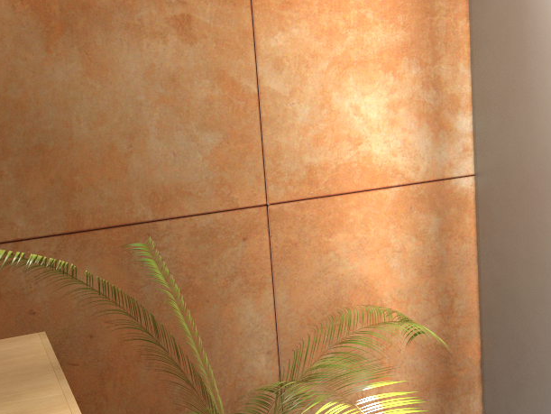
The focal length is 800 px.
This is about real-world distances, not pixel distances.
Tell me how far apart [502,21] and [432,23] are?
235 millimetres

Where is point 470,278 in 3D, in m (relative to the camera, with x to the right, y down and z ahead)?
(0.71, 0.26, 2.96)

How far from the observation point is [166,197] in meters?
2.47

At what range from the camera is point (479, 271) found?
2.96 m

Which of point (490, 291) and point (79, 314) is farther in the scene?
point (490, 291)

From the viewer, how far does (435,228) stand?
9.41ft

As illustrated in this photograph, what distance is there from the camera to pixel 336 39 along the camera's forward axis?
8.61 ft

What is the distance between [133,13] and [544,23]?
125cm

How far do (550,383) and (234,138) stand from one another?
131cm

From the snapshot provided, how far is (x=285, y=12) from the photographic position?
8.34 ft

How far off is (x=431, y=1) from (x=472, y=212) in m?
0.76

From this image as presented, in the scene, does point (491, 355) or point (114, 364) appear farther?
point (491, 355)

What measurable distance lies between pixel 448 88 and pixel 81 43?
1.28 metres

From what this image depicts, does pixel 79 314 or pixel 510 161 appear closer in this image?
pixel 79 314

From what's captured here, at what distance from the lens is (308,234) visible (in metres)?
2.68

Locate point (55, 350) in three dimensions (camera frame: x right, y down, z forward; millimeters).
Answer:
(-665, 433, 2393)

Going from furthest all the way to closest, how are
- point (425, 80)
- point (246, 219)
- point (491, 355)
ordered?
point (491, 355) > point (425, 80) > point (246, 219)

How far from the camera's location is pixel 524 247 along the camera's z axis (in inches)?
106

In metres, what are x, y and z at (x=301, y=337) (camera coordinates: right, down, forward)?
(0.09, 0.44, 2.71)

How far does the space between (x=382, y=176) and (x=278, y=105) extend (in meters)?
0.46

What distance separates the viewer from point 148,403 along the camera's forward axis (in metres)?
2.53

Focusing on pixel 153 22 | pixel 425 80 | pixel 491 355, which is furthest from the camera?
pixel 491 355

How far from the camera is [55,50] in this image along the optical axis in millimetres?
2281
